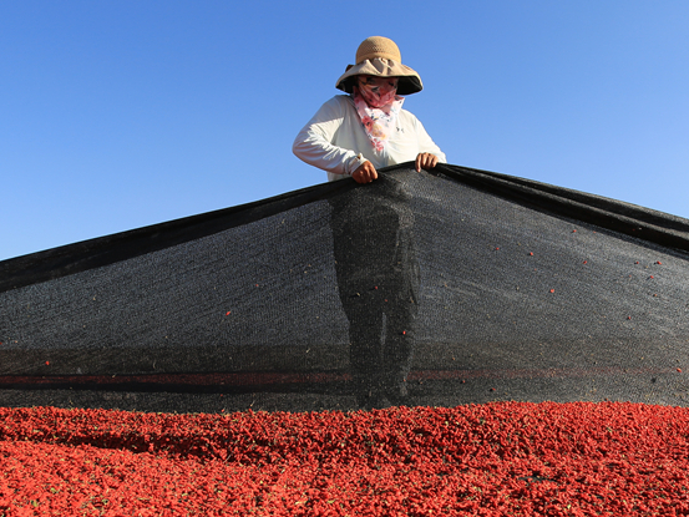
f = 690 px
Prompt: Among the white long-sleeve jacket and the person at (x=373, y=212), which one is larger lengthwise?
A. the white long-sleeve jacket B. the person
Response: B

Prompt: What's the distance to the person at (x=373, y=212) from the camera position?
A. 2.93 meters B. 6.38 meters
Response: A

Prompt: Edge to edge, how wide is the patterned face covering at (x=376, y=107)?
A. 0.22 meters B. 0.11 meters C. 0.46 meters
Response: A

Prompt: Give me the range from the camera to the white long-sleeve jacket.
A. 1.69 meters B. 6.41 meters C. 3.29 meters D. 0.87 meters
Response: C

